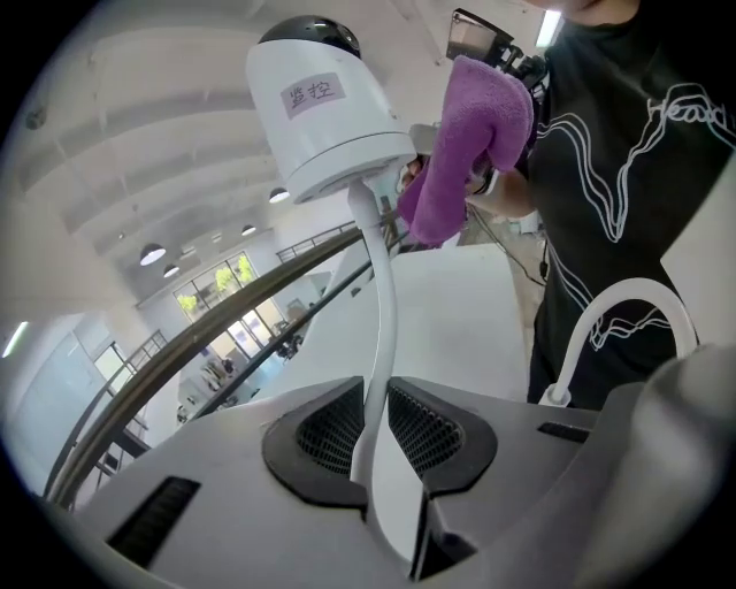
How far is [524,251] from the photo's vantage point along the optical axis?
7.291 feet

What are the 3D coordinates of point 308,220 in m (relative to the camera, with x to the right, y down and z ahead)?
(-2.258, -2.503, 5.637)

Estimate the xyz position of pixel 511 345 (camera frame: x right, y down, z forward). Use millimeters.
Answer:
(321, 126, 332)

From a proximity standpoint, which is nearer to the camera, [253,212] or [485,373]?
[485,373]

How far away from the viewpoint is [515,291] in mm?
476

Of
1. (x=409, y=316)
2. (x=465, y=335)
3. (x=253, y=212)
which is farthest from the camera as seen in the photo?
(x=253, y=212)

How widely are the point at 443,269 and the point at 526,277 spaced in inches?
73.26

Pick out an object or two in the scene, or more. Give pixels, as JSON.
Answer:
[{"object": "cloth", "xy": [466, 139]}, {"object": "cable", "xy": [386, 335]}]

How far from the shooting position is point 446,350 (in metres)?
0.40

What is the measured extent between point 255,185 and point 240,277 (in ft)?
12.98

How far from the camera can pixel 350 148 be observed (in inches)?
3.42

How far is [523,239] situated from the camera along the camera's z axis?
2524 mm

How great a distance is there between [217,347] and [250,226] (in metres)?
5.40

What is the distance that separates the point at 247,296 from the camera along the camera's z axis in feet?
2.13

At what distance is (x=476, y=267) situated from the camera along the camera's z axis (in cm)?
68.4

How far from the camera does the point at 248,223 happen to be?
219.66 inches

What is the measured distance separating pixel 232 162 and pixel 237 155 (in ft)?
0.75

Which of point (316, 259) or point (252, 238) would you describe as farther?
point (252, 238)
